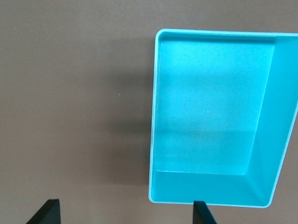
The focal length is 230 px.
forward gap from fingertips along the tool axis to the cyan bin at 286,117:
9.2 in.
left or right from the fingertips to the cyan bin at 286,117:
Right.
